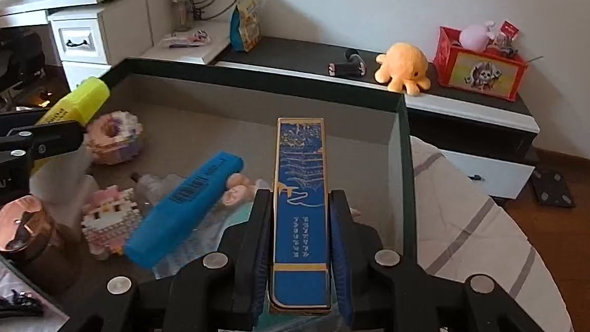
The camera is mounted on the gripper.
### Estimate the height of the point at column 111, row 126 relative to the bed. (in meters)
about 0.021 metres

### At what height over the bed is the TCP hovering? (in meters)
about 0.076 metres

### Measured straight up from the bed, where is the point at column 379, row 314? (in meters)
about 0.110 metres

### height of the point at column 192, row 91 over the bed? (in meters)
about 0.023 metres

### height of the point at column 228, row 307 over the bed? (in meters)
about 0.109 metres

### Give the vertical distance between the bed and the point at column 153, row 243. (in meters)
about 0.045 metres

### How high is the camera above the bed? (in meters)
about 0.181 metres

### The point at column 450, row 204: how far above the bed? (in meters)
about 0.000 metres

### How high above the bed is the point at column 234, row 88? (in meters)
about 0.034 metres

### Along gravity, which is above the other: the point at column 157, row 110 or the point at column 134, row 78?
the point at column 134, row 78

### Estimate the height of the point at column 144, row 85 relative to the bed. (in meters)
about 0.023 metres

